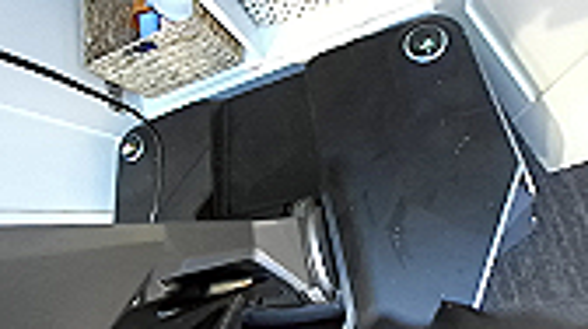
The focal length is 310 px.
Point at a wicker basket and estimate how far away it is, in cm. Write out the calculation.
Position in the image: (152, 64)
Opposite edges: (85, 49), (243, 49)
Span in the image = 243 - 85 = 158 px
True span ≈ 36.3 cm
Depth = focal length * true span / span in the image = 310 * 36.3 / 158 = 71.2 cm
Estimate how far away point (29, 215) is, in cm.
55.0
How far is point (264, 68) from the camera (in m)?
0.756
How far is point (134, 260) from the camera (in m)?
0.150
